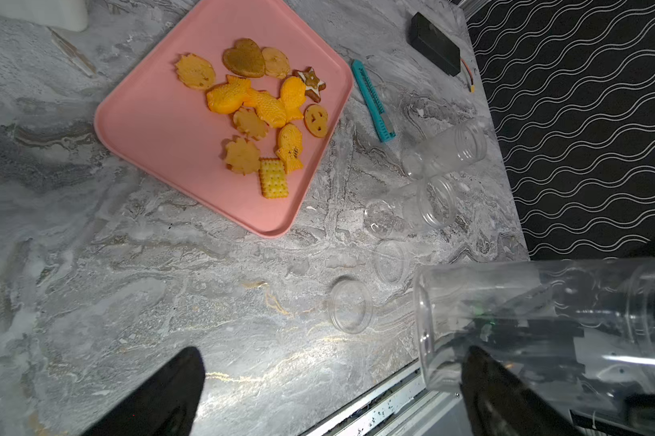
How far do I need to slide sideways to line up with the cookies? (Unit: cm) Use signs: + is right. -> -9.6
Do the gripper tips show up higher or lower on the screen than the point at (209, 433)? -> higher
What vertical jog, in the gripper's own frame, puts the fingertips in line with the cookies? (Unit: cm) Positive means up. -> 4.6
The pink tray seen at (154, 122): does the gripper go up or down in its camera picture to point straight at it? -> up
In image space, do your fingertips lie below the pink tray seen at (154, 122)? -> yes
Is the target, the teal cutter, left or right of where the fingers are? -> right
